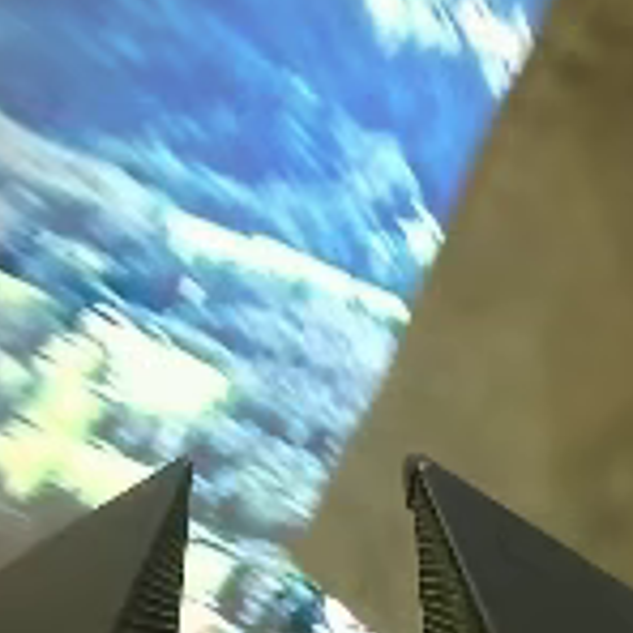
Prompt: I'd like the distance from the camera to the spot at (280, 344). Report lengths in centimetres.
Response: Approximately 36.6 cm.

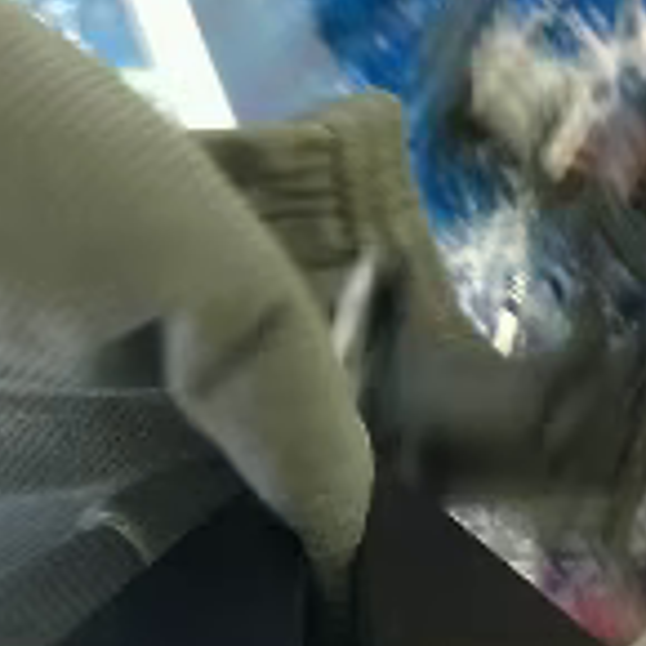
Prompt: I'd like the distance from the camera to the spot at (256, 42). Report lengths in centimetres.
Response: Approximately 62.4 cm.

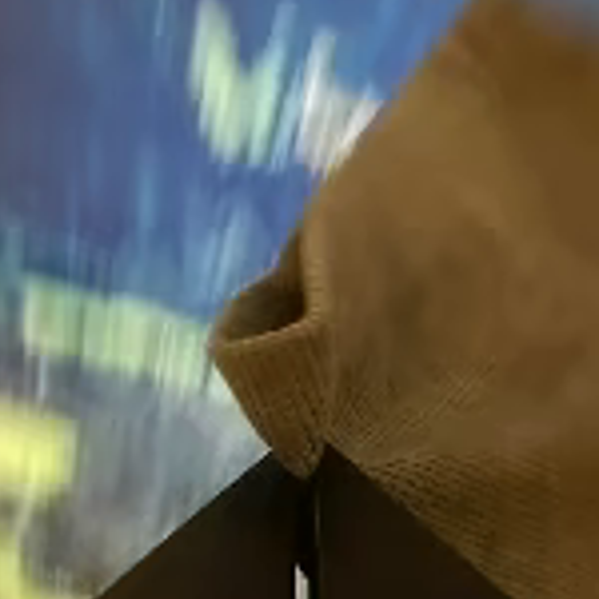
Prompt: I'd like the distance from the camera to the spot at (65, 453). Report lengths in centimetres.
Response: Approximately 33.1 cm.

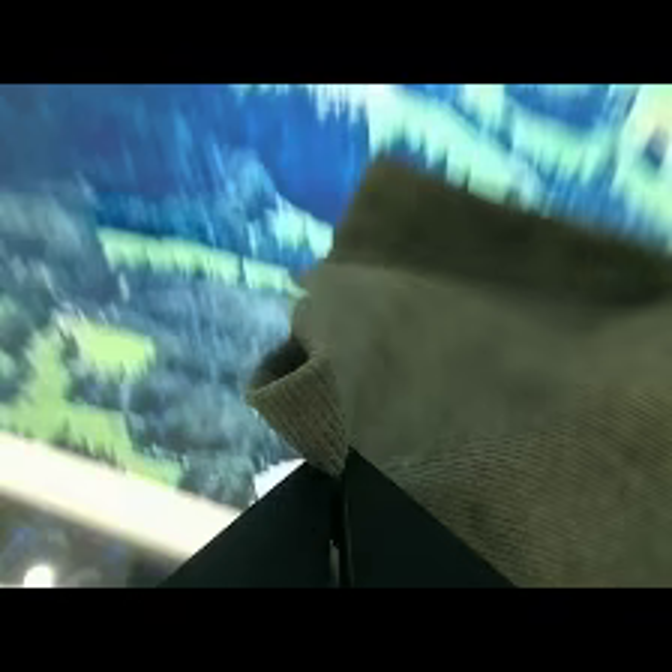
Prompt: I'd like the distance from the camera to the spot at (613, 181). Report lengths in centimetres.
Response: Approximately 30.8 cm.

